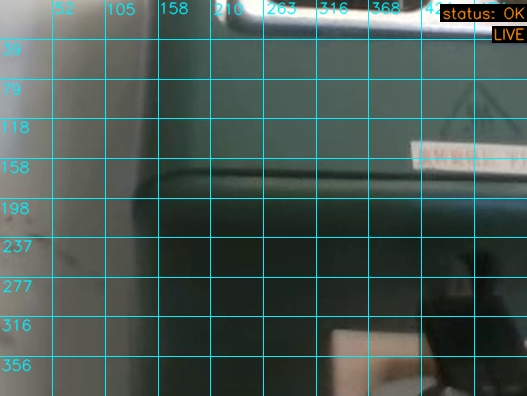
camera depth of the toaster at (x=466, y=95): 215 millimeters
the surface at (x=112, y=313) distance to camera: 358 millimeters
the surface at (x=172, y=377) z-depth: 245 millimeters
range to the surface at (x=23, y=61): 415 millimeters
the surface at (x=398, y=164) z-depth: 204 millimeters
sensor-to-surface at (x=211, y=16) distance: 223 millimeters
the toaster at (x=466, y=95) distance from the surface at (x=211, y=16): 51 millimeters
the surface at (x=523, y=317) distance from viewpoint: 227 millimeters
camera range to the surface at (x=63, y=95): 407 millimeters
